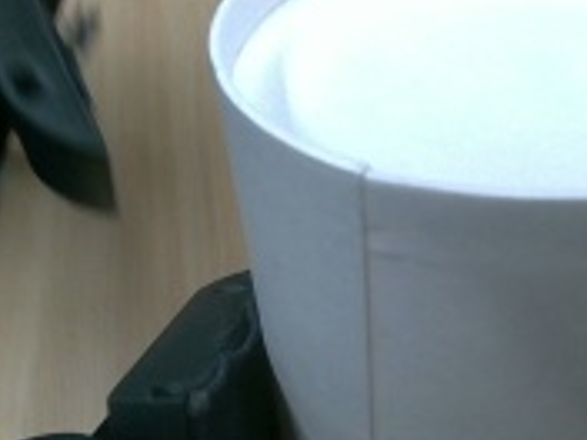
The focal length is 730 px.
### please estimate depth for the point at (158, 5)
about 0.439 metres

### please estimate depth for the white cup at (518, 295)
about 0.048 metres

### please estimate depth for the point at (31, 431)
about 0.253 metres

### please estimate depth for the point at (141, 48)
about 0.410 metres

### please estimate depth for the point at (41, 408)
about 0.258 metres

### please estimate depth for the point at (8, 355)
about 0.280 metres

